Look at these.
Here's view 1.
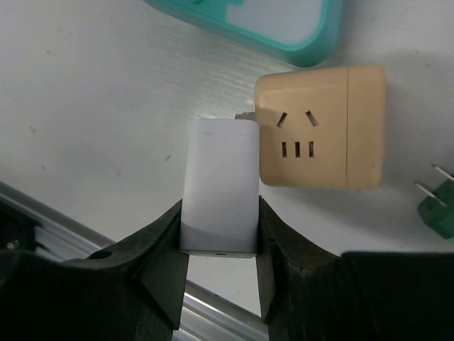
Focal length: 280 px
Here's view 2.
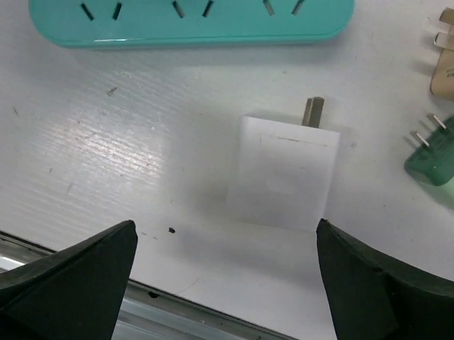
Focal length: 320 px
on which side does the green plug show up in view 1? right
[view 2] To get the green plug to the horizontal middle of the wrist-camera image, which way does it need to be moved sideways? left
